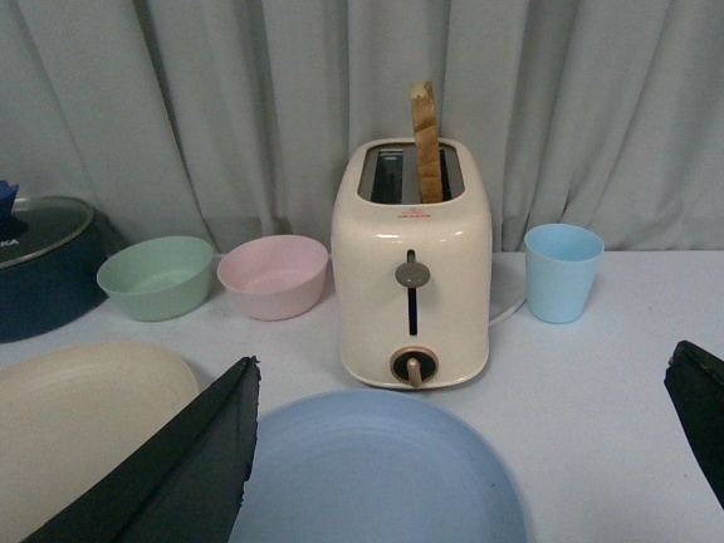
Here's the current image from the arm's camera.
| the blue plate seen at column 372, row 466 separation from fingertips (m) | 0.297 |
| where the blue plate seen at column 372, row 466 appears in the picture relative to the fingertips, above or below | below |
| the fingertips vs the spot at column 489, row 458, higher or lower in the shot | higher |
